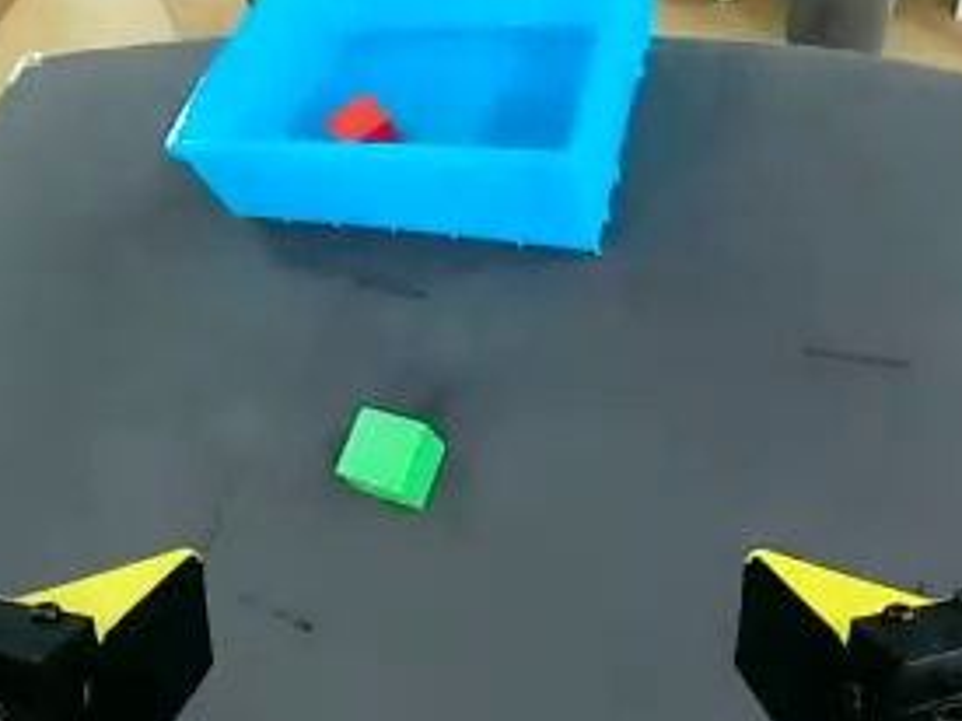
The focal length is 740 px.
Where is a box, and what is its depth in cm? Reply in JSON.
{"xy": [390, 201], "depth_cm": 34.4}
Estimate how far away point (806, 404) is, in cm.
27.8
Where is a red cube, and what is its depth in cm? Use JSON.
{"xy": [362, 120], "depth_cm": 37.4}
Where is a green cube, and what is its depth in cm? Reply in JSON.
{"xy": [390, 460], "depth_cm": 28.2}
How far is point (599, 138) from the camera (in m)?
0.306
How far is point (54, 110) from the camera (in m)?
0.545
